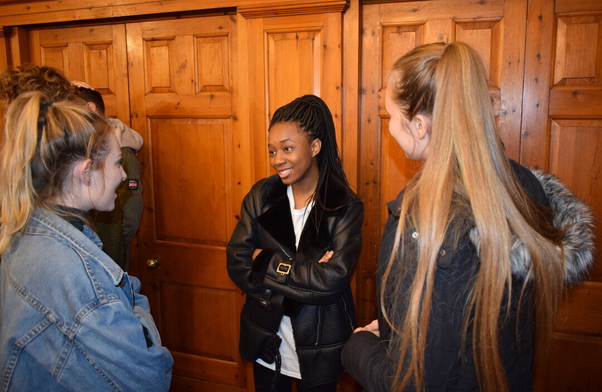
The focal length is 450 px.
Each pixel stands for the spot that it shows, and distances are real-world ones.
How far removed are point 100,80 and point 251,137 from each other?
1.06 meters

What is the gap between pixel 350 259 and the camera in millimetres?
1591

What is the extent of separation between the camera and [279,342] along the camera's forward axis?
5.42ft

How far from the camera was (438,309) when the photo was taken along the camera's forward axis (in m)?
0.92

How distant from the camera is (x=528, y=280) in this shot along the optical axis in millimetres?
940

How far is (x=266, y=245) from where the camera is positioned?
174cm

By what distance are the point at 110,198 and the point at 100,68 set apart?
1739 millimetres

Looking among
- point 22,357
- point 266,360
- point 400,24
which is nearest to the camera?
point 22,357

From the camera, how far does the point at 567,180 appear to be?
197cm

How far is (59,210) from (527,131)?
185cm

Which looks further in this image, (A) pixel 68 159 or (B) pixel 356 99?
(B) pixel 356 99

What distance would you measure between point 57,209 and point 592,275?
2.12 meters

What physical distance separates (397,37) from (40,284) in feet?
5.81

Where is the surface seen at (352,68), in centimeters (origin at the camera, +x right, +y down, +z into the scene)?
(24, -60, 209)

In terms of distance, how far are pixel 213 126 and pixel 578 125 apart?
68.8 inches

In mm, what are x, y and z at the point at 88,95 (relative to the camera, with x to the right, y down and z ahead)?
(-999, -471, 2102)

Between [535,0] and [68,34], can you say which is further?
[68,34]

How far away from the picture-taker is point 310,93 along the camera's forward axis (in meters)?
2.12

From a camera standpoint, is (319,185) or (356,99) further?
(356,99)

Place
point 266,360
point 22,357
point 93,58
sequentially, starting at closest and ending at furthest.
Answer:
point 22,357 < point 266,360 < point 93,58

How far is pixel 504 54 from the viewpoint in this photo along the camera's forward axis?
1.95 metres

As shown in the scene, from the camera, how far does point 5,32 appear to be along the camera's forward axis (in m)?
2.62

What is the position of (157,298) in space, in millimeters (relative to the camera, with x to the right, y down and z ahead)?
(-857, 612, 2670)
